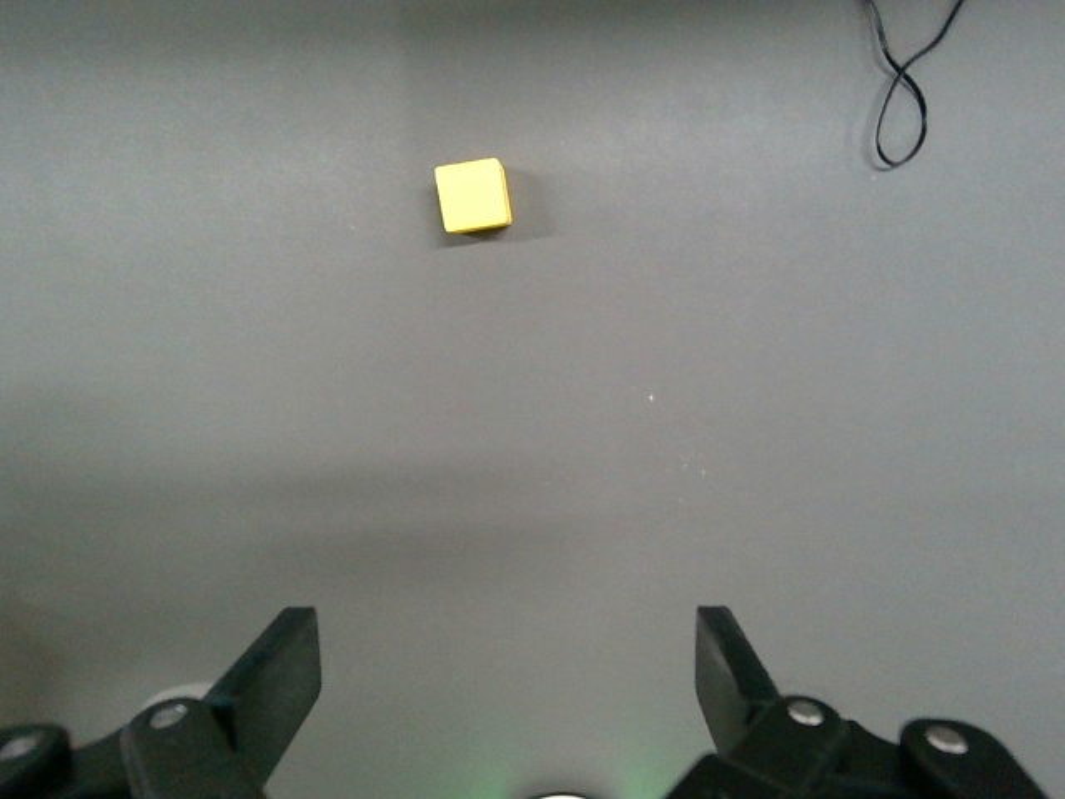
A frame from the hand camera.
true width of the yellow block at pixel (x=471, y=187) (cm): 5.3
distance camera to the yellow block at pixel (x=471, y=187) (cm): 49.7
